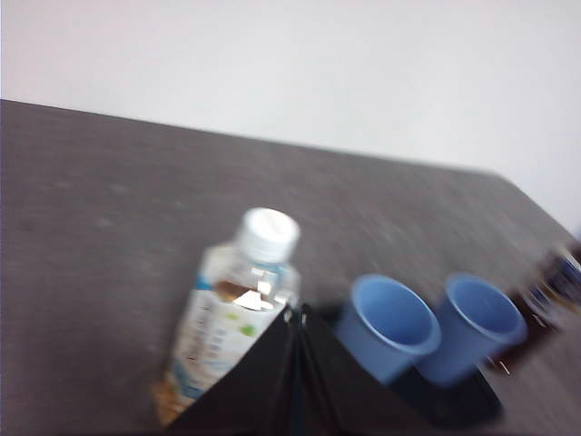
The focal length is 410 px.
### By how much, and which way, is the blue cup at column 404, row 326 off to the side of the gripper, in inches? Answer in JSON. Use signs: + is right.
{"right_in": 4.1}

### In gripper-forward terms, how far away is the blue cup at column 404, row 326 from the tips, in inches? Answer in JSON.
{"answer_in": 9.3}

